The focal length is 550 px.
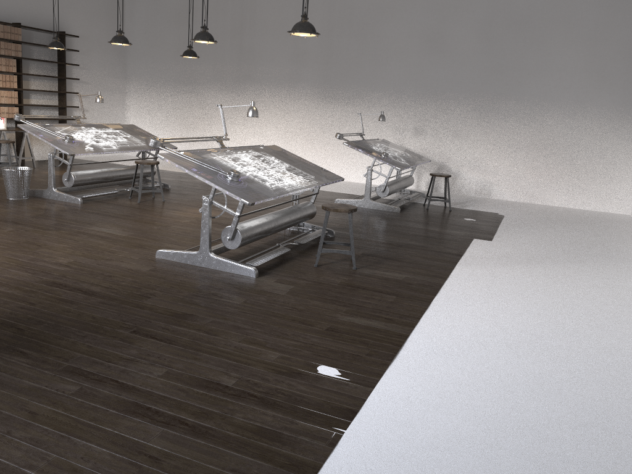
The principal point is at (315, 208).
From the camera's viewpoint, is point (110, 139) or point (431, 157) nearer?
point (110, 139)

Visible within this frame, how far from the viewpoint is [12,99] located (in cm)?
963

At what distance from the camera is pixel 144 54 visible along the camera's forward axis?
39.8 feet

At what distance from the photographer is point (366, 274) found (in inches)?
182

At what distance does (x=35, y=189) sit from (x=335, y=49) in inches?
233

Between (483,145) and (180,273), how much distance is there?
6817 mm

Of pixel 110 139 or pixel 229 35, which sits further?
pixel 229 35

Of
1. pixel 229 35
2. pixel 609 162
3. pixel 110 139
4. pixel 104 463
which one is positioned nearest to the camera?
pixel 104 463

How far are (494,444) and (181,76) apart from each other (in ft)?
35.8

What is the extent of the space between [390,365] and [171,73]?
10346mm

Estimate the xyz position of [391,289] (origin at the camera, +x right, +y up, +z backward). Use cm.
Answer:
(59, -63, -428)

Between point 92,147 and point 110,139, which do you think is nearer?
point 92,147

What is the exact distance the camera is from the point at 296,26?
5.00 m

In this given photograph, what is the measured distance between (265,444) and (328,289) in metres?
2.02

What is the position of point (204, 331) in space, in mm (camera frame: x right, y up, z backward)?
(-664, -731, -3258)

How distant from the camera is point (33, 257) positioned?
4.47m

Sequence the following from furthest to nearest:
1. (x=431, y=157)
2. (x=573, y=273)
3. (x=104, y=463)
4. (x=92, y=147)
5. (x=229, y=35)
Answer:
(x=229, y=35), (x=431, y=157), (x=92, y=147), (x=573, y=273), (x=104, y=463)

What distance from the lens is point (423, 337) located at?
340 centimetres

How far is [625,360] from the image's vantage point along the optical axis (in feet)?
10.7

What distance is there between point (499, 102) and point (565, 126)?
114 cm

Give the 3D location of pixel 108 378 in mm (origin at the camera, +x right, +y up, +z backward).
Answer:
(-1004, -823, -2641)

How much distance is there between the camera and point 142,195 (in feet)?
25.0

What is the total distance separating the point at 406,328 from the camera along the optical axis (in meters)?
3.52
